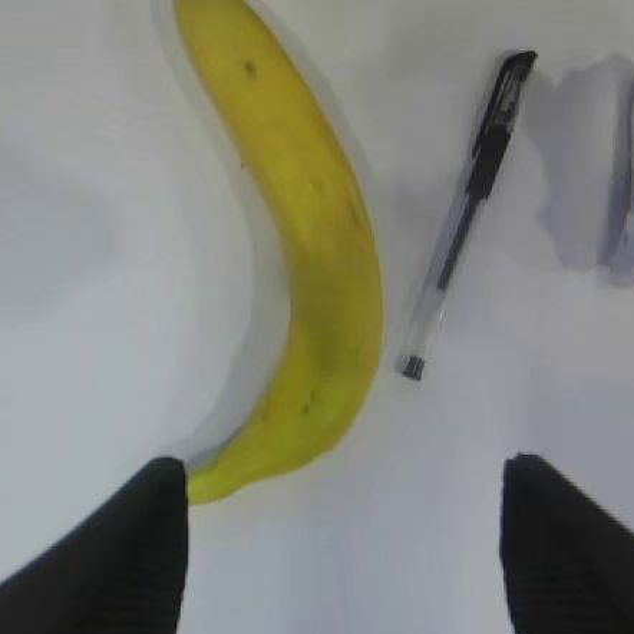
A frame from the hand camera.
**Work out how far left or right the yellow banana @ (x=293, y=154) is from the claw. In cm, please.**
1.8 cm to the left

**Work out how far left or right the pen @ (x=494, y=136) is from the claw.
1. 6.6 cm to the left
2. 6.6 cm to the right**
2

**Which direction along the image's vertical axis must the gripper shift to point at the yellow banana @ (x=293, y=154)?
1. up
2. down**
1

